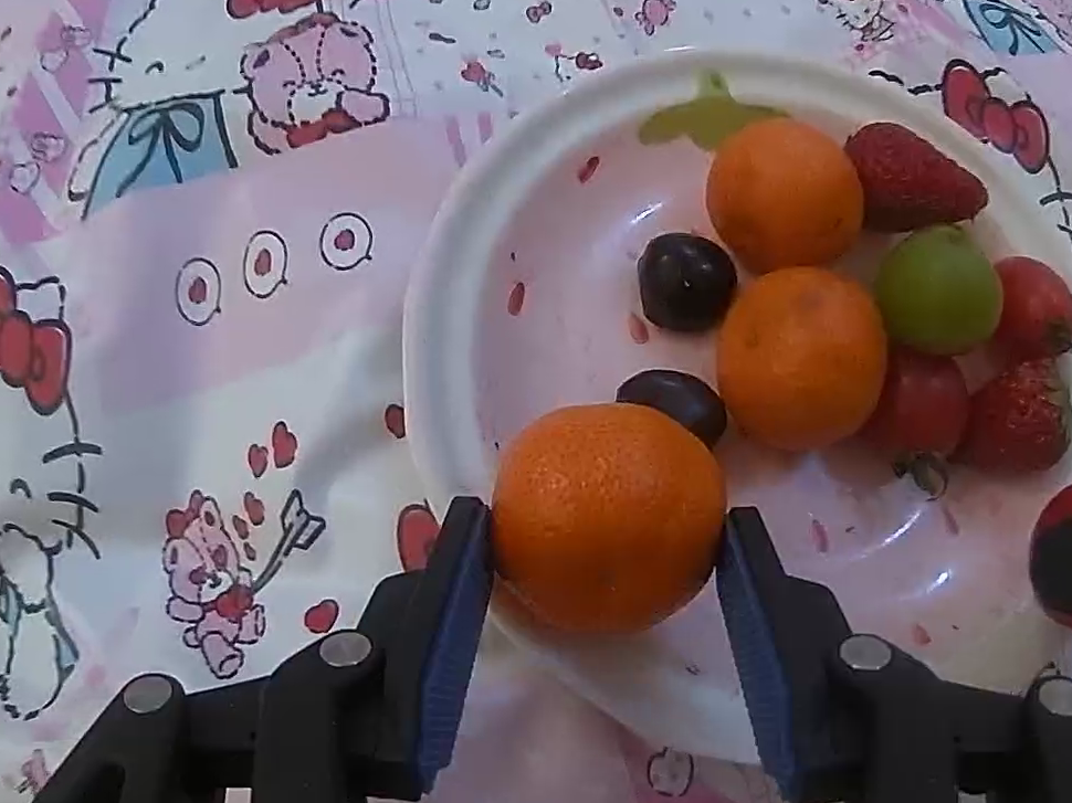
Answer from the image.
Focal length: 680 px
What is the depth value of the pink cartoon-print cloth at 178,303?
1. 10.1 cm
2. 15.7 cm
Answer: 2.
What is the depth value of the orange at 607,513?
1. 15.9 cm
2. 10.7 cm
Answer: 2.
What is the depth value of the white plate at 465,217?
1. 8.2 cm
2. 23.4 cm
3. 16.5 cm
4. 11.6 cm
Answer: 3.
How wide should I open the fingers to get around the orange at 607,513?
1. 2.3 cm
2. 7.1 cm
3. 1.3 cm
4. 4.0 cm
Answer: 4.
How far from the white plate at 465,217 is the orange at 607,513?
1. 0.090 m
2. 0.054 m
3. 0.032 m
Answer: 1.
